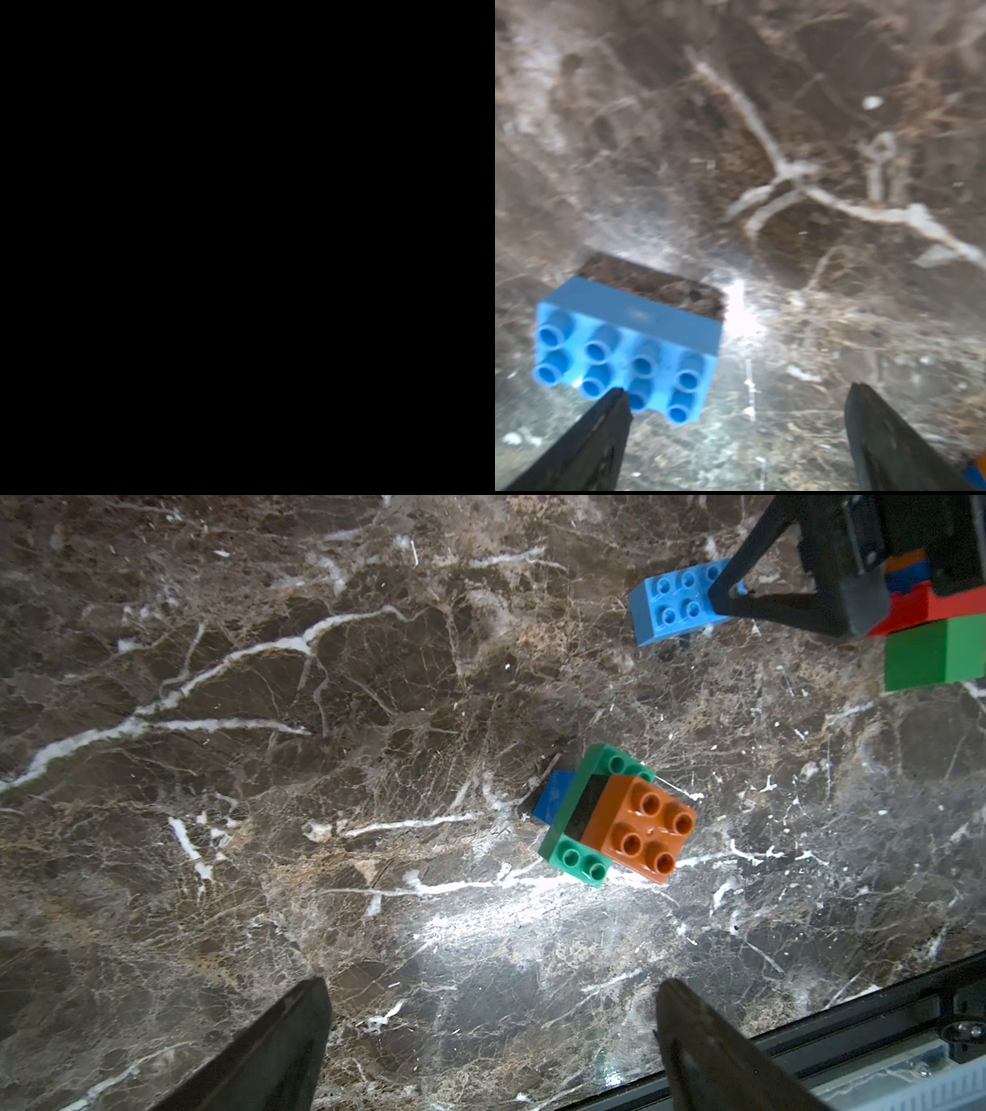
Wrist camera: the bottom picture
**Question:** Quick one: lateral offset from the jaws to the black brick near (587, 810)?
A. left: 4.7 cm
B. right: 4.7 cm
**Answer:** B.

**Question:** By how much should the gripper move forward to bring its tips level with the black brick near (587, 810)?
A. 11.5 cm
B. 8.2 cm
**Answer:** B.

